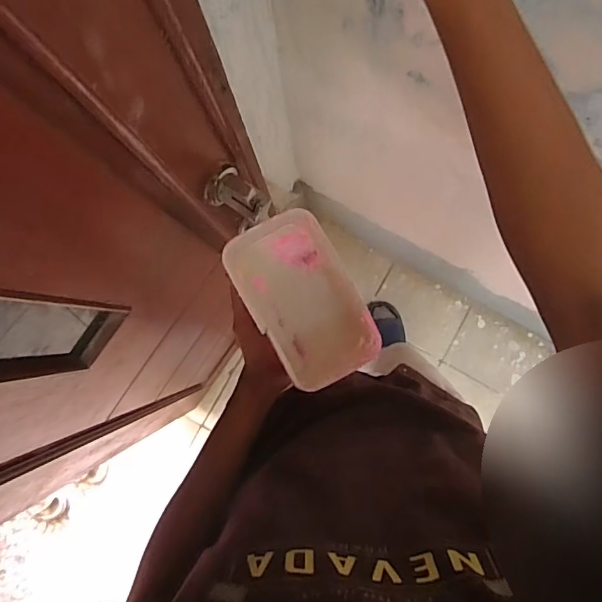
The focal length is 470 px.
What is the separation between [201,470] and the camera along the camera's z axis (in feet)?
1.701

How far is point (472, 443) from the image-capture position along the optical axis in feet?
1.485

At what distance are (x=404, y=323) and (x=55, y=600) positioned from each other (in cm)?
160.9

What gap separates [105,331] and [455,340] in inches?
50.17

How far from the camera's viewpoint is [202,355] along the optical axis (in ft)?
3.617

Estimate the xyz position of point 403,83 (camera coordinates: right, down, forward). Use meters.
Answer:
(0.145, -0.307, 0.670)

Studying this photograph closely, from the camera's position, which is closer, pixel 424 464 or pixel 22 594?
pixel 424 464

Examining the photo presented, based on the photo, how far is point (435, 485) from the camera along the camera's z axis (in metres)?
0.386

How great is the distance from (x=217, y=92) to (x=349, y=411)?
13.77 inches

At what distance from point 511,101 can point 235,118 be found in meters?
0.269

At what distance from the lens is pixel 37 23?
234 millimetres

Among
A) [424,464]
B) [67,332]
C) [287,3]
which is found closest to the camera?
[424,464]

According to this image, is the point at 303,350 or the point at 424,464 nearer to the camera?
the point at 424,464

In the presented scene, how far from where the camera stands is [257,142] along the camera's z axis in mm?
900

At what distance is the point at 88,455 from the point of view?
31.10 inches

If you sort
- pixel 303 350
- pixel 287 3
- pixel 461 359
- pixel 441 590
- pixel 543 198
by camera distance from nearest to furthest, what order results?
pixel 441 590
pixel 543 198
pixel 303 350
pixel 287 3
pixel 461 359

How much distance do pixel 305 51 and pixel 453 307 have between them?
1.079 meters

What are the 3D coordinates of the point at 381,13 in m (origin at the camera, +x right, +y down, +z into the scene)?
(0.095, -0.339, 0.559)

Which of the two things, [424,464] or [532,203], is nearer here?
[532,203]

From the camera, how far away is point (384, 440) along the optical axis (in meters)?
0.470

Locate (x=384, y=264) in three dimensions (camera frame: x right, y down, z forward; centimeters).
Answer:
(28.1, -12.4, 160.2)

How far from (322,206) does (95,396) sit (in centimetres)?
104.7

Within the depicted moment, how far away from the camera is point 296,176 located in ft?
4.324
